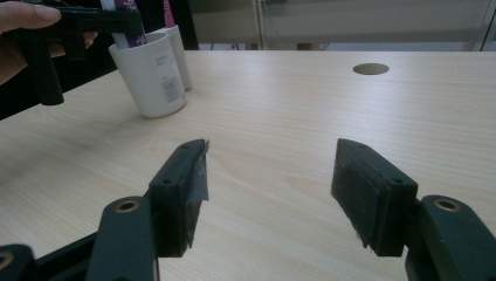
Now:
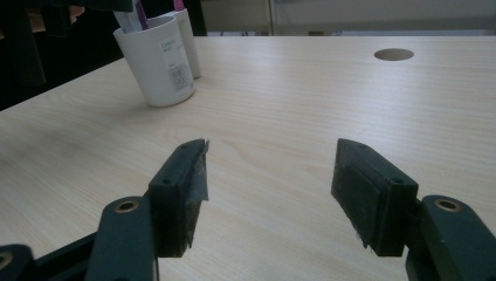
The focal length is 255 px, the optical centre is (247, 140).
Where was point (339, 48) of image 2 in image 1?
[321, 63]
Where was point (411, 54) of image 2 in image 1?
[386, 68]
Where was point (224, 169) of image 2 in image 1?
[208, 181]
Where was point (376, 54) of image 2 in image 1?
[354, 68]
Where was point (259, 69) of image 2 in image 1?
[245, 83]
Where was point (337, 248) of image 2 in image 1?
[311, 254]
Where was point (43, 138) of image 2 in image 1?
[32, 153]
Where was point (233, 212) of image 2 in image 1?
[216, 222]
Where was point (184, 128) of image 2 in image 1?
[171, 141]
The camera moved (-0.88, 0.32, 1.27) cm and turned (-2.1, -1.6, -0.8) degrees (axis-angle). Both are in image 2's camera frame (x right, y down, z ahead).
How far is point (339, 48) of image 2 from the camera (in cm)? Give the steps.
In image 1: (321, 63)
Lens distortion: small
With the camera's turn undone = (321, 63) rotated by (2.1, 1.6, 0.8) degrees = (331, 53)
Parallax in x = 331 - 339 = -8 px, too small to triangulate
Estimated depth: about 40.7 cm
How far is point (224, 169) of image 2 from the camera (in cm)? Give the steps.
In image 1: (208, 181)
Lens distortion: small
With the camera's turn undone = (208, 181) rotated by (2.1, 1.6, 0.8) degrees = (215, 171)
Parallax in x = 215 - 224 = -9 px, too small to triangulate
Estimated depth: about 21.9 cm
